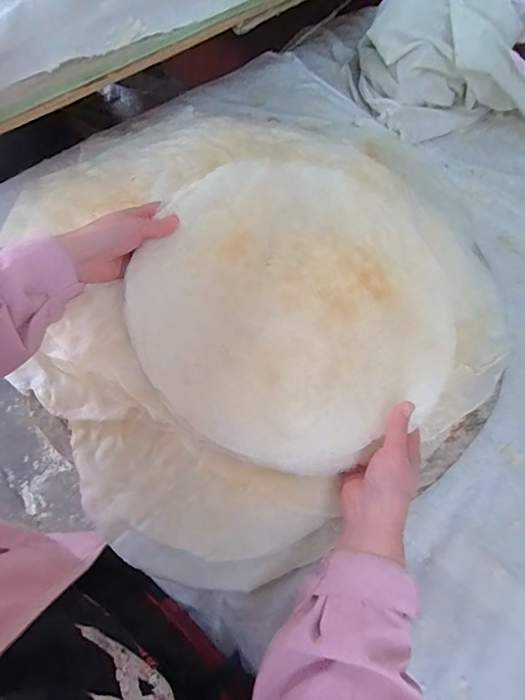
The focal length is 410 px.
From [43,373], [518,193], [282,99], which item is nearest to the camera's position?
[43,373]

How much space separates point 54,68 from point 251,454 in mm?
533

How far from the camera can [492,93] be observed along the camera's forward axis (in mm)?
670

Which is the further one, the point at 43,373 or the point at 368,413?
the point at 43,373

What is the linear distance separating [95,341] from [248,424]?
19.0cm

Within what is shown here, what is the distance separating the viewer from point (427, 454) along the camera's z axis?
44.7 cm

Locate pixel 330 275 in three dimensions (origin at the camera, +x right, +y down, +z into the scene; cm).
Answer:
(7.9, -8.7, 47.5)

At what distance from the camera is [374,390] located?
426 mm

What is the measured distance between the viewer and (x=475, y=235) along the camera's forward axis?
600 millimetres

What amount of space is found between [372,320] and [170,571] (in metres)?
0.332

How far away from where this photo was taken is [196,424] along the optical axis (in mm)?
415

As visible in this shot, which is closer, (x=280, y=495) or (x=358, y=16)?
(x=280, y=495)

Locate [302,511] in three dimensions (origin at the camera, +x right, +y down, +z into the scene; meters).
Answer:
(0.040, 0.165, 0.413)

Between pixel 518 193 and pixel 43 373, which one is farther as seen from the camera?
pixel 518 193

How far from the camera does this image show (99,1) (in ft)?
1.721

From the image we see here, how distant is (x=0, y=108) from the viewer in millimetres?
481

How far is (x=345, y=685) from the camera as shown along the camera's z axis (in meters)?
0.269

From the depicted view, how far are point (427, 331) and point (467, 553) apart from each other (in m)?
0.237

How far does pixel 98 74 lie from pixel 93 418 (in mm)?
436

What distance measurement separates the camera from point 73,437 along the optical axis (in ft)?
1.450

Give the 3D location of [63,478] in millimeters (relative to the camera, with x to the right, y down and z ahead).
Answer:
(-568, 367, 1163)

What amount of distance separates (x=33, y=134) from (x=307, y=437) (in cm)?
75.3

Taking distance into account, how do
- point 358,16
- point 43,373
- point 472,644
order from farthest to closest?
point 358,16
point 43,373
point 472,644
